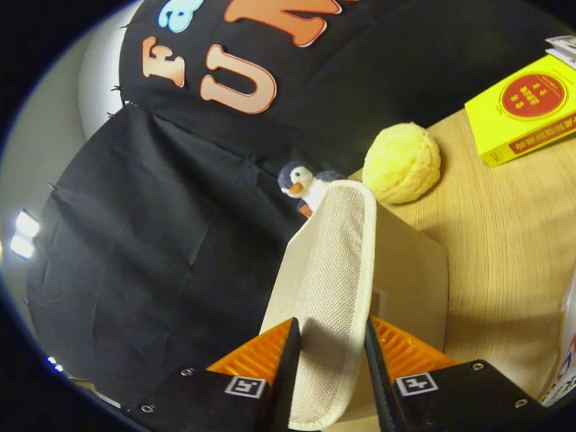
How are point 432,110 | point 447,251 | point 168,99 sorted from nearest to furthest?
1. point 447,251
2. point 432,110
3. point 168,99

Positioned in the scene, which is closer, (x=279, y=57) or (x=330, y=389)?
(x=330, y=389)

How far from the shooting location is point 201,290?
963mm

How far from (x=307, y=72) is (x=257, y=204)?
0.72 metres

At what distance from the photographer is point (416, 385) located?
0.165ft

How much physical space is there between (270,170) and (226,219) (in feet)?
1.10

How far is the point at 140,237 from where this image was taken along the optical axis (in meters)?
0.93

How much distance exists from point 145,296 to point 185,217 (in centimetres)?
46.9

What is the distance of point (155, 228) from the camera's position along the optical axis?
96.6cm

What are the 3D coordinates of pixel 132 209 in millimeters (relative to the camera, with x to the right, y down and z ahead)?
(-762, -45, 945)

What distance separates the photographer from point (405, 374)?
6.4 centimetres

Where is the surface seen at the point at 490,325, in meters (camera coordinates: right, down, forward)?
(0.216, 0.141, 0.154)

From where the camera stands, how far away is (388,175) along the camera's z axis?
1.181 feet

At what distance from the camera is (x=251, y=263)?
3.516ft

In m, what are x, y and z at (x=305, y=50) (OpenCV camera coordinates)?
(0.016, -0.496, 0.461)

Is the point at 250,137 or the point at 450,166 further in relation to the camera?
the point at 250,137

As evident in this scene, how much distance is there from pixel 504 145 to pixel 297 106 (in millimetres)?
619

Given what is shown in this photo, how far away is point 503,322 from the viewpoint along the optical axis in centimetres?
14.2

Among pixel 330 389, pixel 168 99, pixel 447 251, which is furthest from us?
pixel 168 99

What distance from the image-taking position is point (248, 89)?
2.184ft

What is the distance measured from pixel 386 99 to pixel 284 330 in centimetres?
64.6

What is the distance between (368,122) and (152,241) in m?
1.03

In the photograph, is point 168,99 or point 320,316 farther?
point 168,99
